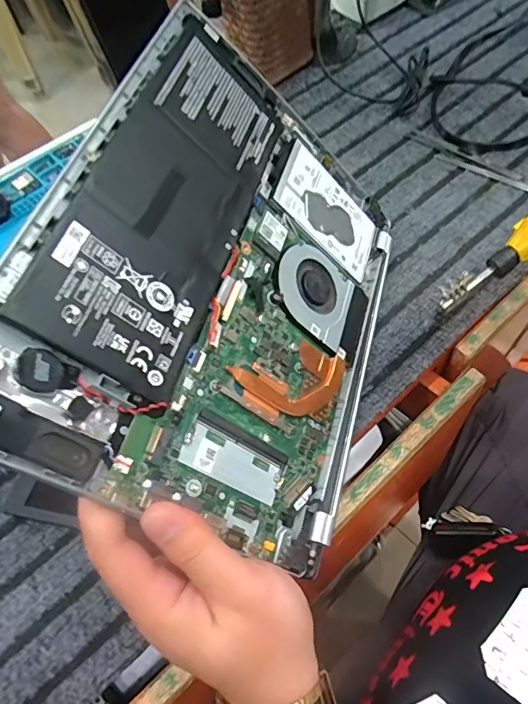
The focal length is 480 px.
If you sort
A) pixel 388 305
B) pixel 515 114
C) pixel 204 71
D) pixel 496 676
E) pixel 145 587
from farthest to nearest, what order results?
pixel 515 114, pixel 388 305, pixel 204 71, pixel 496 676, pixel 145 587

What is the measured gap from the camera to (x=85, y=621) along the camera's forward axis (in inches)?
11.95

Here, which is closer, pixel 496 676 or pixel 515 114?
pixel 496 676

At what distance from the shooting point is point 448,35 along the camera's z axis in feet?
2.04

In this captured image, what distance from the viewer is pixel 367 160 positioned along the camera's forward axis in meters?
0.52

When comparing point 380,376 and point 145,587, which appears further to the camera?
point 380,376

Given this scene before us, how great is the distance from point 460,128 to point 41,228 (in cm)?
44.9

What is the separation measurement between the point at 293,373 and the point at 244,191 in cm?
12.8

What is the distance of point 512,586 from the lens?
312 mm

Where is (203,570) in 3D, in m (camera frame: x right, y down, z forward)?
(-0.029, 0.109, 0.233)

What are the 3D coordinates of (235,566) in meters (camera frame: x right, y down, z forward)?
(-0.013, 0.111, 0.238)

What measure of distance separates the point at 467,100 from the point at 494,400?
0.34 metres

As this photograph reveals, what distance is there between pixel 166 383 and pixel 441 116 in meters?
0.45

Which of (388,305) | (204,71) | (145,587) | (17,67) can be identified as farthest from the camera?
(17,67)

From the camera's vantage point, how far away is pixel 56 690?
0.28 metres

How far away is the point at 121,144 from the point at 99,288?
0.304ft

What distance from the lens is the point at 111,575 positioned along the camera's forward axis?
23.0 centimetres

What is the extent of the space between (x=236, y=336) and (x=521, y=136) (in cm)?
41.3

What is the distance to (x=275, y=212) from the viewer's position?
1.235 ft

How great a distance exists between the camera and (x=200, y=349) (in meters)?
0.30

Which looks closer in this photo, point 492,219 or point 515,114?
point 492,219

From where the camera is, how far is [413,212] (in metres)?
0.47

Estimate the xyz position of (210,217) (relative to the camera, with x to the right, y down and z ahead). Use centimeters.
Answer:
(-2.9, -8.1, 32.9)
